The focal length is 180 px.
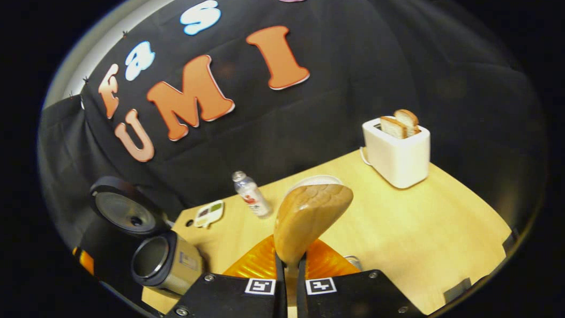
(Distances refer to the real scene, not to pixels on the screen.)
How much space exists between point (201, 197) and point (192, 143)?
0.34m

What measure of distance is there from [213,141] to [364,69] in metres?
0.68

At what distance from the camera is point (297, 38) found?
0.46 m

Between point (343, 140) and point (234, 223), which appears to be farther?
point (343, 140)

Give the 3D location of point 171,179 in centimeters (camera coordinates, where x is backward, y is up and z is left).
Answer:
(-76.1, -12.6, 58.0)

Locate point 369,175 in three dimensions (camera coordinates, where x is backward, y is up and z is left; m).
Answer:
(-0.473, -0.059, -0.264)

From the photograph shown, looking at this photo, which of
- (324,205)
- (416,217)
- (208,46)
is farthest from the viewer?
(208,46)

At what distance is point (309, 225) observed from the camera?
8.1 centimetres

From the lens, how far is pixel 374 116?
0.59 metres

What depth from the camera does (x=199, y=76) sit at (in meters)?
0.52

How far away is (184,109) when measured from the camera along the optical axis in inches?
23.10

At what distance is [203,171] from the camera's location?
28.67 inches

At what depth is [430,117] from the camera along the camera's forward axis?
0.53 m

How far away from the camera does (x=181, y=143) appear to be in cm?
66.2

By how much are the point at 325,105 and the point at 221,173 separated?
538mm

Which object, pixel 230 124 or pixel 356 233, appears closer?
pixel 356 233

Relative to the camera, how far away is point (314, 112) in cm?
59.5

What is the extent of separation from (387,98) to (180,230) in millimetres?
1100

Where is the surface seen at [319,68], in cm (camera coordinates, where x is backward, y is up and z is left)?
(-51.6, 35.8, -12.8)

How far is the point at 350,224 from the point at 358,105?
0.48 metres

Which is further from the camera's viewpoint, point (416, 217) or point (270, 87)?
point (270, 87)

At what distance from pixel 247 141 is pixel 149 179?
2.105ft

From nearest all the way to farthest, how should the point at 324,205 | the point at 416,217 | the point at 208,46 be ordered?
the point at 324,205 < the point at 416,217 < the point at 208,46
